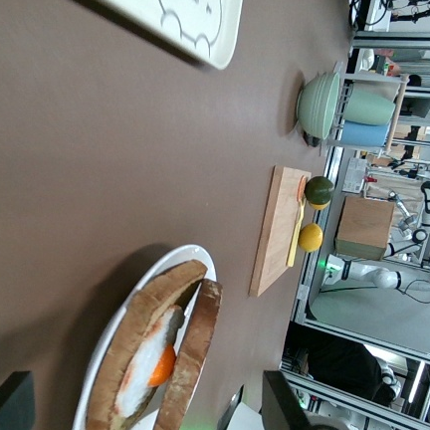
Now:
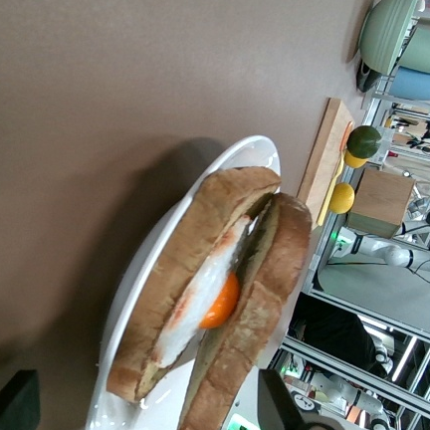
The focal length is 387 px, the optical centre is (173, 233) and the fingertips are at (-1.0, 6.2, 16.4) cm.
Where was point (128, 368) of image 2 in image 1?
[100, 420]
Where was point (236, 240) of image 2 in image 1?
[165, 326]
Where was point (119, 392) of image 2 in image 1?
out of view
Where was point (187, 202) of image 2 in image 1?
[123, 311]
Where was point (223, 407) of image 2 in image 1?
out of view
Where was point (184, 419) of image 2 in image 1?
out of view
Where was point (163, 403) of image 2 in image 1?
out of view
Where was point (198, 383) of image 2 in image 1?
[153, 427]
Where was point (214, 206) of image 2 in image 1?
[139, 313]
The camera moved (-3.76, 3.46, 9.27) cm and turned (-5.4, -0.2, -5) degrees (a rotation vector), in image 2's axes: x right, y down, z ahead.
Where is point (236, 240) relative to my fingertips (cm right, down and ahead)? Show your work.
Match in image 1: (165, 326)
Lens distortion: small
Corrected for the turn = (165, 326) rotated by (5.4, 0.2, 5) degrees = (160, 287)
Parallax in x = 160 - 236 = -76 px
Pixels from centre = 160 - 173 = -13 px
Depth = (focal length * move right - pixels from centre * move ahead) / parallax = (387 * (-3.76) - (-13) * 9.27) / (-76) = (-1455.12 - (-120.51)) / (-76) = -1334.61 / (-76) = 17.6 cm
Right of the camera = (x - centre x) * depth / focal length = (236 - 173) * 17.6 / 387 = 2.9 cm
Down from the camera = (y - centre y) * depth / focal length = (240 - 233) * 17.6 / 387 = 0.3 cm
Offset = (right, down, depth) - fingertips = (2.9, 0.3, 17.6) - (-1.0, 6.2, 16.4) = (3.9, -5.9, 1.2) cm
If I closed now, would that point be between the fingertips? no
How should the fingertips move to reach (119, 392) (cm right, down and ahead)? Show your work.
Match in image 1: out of view, so can't triangulate
Estimated depth ≈ 18.3 cm
Right of the camera = (x - centre x) * depth / focal length = (119 - 173) * 18.3 / 387 = -2.6 cm
Down from the camera = (y - centre y) * depth / focal length = (392 - 233) * 18.3 / 387 = 7.5 cm
Offset = (right, down, depth) - fingertips = (-2.6, 7.5, 18.3) - (-1.0, 6.2, 16.4) = (-1.6, 1.3, 1.9) cm
If I closed now, would that point be between the fingertips? no
